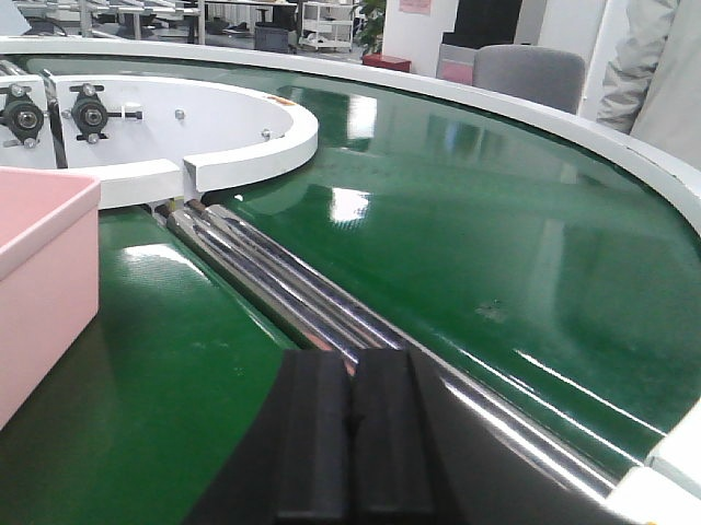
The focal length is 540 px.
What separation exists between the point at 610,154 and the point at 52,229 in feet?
2.823

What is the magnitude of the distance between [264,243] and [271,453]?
1.510ft

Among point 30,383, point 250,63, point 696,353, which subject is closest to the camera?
point 30,383

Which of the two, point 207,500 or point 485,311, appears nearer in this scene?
point 207,500

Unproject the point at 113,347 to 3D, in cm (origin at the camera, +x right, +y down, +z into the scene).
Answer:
(-16.0, 7.0, 37.1)

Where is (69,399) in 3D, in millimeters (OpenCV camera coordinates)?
(-166, 92, 325)

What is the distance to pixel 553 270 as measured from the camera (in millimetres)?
538

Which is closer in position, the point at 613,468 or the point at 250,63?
the point at 613,468

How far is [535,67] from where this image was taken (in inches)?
80.26

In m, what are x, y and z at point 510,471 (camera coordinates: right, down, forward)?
(0.023, 0.032, 0.077)

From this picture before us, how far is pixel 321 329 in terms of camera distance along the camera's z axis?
1.365ft

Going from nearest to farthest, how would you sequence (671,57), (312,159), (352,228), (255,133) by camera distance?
1. (352,228)
2. (312,159)
3. (255,133)
4. (671,57)

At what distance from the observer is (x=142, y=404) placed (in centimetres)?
32.8

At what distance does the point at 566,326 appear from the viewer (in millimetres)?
447

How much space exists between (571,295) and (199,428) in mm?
344

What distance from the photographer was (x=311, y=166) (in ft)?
2.536

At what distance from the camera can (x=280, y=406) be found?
0.315ft

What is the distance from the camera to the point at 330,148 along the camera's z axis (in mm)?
861

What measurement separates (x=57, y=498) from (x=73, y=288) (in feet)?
0.430

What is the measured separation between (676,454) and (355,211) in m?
0.404

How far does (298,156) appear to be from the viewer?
0.728 meters

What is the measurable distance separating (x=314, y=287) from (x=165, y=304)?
0.122 m

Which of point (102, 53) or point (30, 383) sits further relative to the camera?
point (102, 53)
